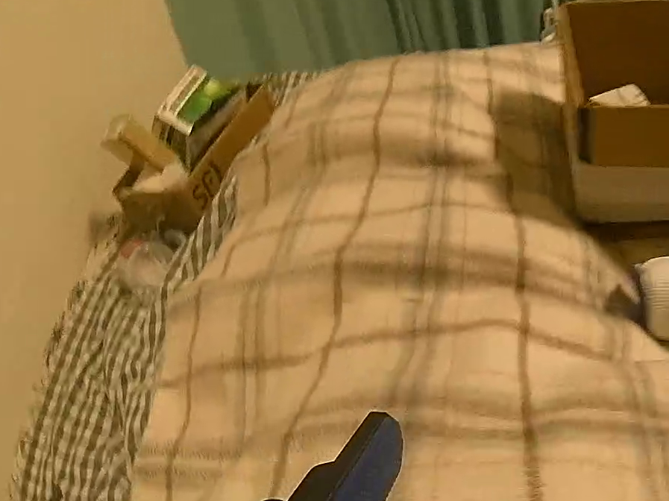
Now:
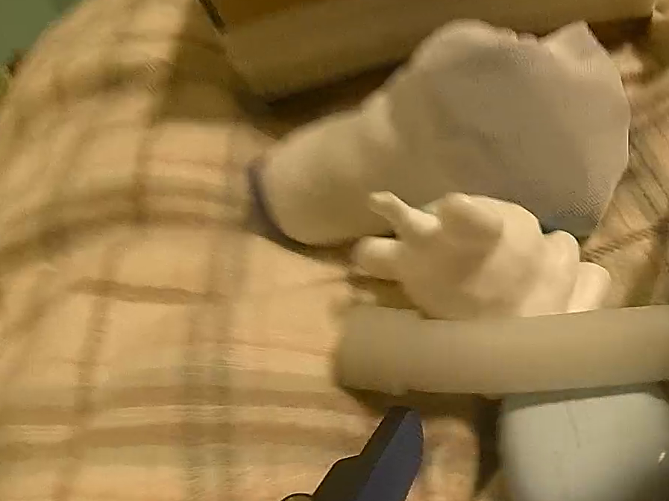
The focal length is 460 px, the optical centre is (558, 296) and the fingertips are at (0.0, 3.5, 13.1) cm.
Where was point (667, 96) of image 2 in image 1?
out of view
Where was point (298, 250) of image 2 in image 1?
[654, 339]
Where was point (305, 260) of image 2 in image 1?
[660, 346]
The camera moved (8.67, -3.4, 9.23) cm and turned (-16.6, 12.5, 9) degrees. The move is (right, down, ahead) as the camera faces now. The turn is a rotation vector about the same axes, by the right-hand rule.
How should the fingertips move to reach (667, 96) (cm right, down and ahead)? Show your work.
Match in image 1: out of view, so can't triangulate
Depth by eye ≈ 18.2 cm
Right of the camera ≈ 4.8 cm
Down from the camera ≈ -8.7 cm
Offset = (right, down, depth) − fingertips = (4.8, -8.7, 18.2) − (0.0, 3.5, 13.1) = (4.8, -12.2, 5.1) cm
If I closed now, would that point be between the fingertips? no
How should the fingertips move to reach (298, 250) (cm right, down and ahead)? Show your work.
Match in image 1: (654, 339)
Lens distortion: too large to triangulate
Depth by eye ≈ 14.2 cm
Right of the camera ≈ -9.1 cm
Down from the camera ≈ -1.6 cm
Offset = (right, down, depth) − fingertips = (-9.1, -1.6, 14.2) − (0.0, 3.5, 13.1) = (-9.1, -5.1, 1.1) cm
If I closed now, would that point be between the fingertips? no
